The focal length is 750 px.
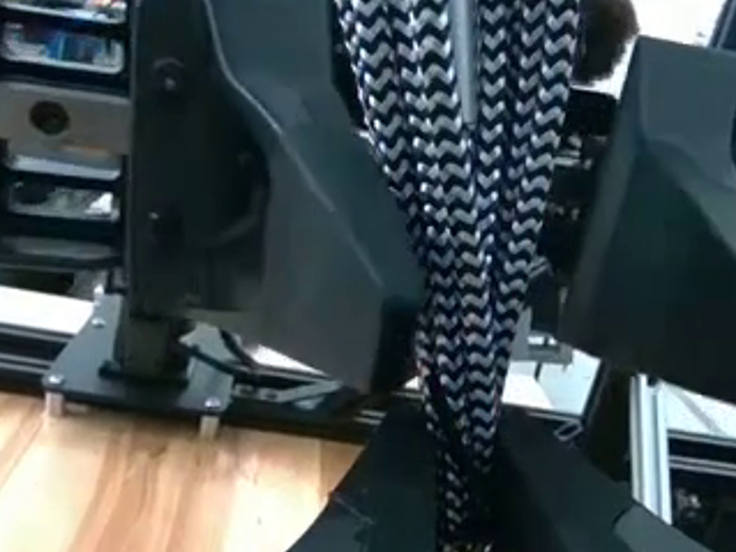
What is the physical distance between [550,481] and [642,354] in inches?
1.98

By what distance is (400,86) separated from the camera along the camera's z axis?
90 millimetres

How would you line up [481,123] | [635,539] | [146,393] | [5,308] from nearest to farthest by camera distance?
[635,539] → [481,123] → [146,393] → [5,308]

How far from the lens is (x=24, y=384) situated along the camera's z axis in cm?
56.5

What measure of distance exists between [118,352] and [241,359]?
0.311 feet

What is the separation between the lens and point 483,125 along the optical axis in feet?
0.293

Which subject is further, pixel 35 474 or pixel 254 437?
pixel 254 437

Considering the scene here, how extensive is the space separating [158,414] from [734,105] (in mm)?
491

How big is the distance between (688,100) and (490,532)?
99 millimetres

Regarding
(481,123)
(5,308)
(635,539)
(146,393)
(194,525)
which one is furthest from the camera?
(5,308)

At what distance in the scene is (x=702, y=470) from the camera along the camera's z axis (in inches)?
24.82

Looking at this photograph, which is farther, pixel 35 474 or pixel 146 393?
pixel 146 393

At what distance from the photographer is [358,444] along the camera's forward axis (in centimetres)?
59.4

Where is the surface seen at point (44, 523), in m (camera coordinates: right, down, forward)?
(-0.189, 0.145, 0.441)

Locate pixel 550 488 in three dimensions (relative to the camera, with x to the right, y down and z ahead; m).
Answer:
(0.019, 0.022, 0.077)

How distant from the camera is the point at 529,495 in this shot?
77 mm

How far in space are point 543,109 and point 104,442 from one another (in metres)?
0.505

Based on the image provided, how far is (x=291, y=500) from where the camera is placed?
51.0 cm

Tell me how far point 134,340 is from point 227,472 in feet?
0.411

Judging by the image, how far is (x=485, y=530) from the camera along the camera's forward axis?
88mm

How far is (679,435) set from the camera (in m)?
0.686

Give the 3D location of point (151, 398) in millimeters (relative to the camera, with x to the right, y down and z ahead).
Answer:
(-160, 91, 559)

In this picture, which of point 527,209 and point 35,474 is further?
point 35,474
